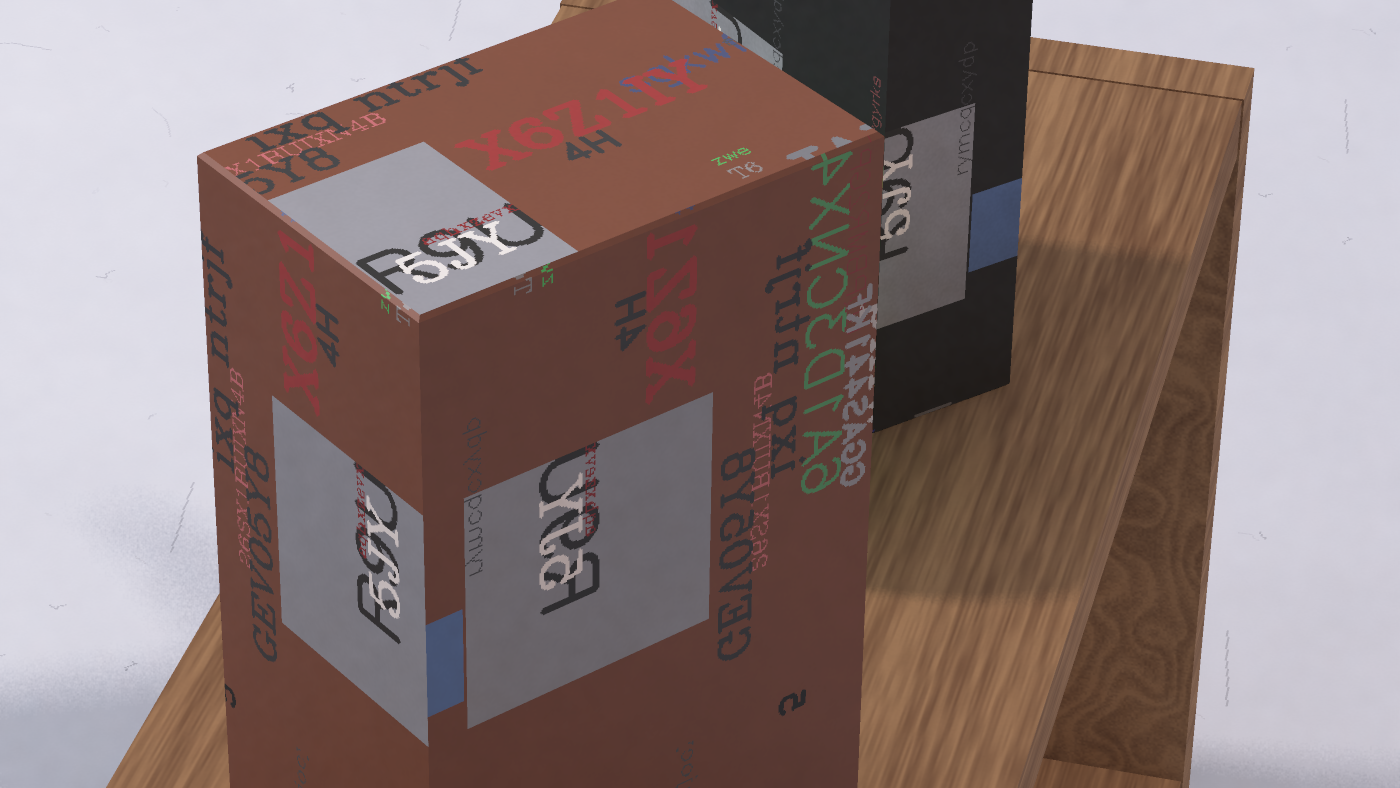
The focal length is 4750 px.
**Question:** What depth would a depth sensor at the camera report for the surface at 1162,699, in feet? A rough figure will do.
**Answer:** Approximately 4 ft.

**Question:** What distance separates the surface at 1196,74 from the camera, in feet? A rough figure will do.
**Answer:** Approximately 4 ft.

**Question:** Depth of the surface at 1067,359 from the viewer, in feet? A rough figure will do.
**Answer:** Approximately 3 ft.

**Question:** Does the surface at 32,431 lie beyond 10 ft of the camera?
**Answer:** No.

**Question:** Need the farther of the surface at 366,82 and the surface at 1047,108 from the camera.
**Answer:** The surface at 366,82.

